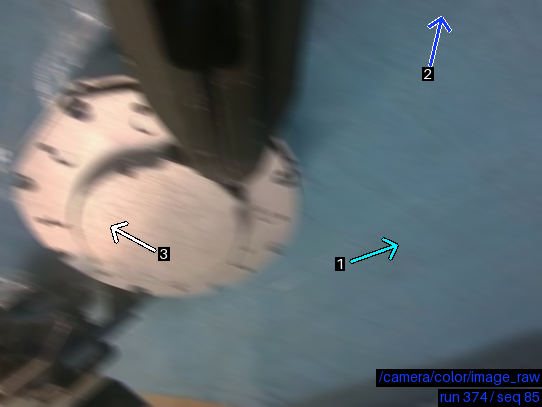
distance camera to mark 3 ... 12 cm
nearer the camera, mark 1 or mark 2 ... mark 2
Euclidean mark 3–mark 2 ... 13 cm
